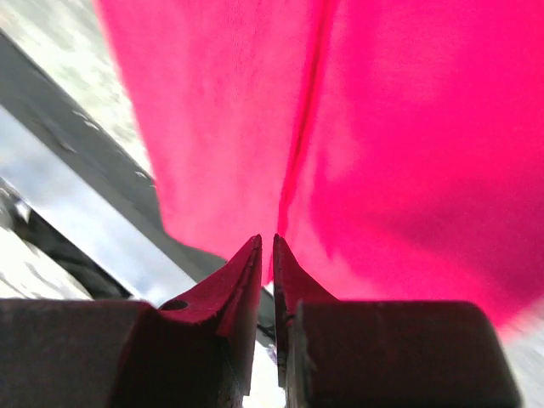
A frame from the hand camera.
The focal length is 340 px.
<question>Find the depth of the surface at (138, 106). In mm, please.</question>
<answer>~202 mm.</answer>
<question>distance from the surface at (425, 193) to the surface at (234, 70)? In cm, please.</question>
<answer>~9 cm.</answer>
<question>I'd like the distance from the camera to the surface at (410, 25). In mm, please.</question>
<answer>~94 mm.</answer>
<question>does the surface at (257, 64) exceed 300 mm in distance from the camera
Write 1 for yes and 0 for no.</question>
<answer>0</answer>
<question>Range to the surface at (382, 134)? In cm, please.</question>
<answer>~13 cm.</answer>
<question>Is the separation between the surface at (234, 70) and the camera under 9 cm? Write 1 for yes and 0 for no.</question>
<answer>0</answer>
